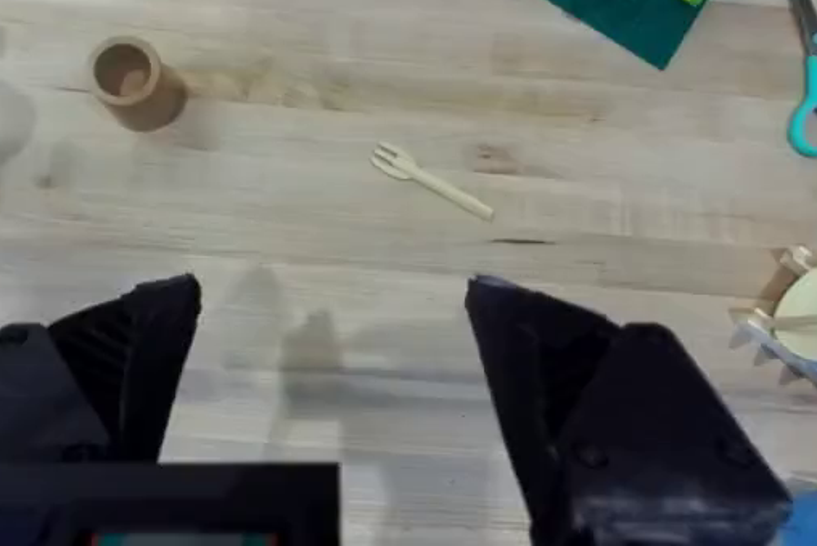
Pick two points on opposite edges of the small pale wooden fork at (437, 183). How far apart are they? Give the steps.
Physical size ≈ 11.3 cm
Edge pixels: (373, 151), (492, 211)
Size in the image = sqrt((492 - 373)^2 + (211 - 151)^2) = 133 px
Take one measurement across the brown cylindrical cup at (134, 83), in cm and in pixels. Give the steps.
Physical size ≈ 5.6 cm
Edge pixels: (107, 109), (160, 59)
Size in the image = sqrt((160 - 107)^2 + (109 - 59)^2) = 73 px
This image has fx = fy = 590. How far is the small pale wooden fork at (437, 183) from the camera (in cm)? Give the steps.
Depth = focal length * physical size / size in the image = 590 * 11.3 / 133 = 50.1 cm
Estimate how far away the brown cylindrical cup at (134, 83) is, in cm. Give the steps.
Depth = focal length * physical size / size in the image = 590 * 5.6 / 73 = 45.3 cm
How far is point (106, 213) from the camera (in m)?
0.492
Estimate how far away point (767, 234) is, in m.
0.508
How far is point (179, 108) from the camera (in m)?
0.505
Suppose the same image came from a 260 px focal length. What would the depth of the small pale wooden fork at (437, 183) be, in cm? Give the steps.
Depth = focal length * physical size / size in the image = 260 * 11.3 / 133 = 22.1 cm
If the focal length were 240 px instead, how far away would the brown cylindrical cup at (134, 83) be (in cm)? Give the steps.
Depth = focal length * physical size / size in the image = 240 * 5.6 / 73 = 18.4 cm
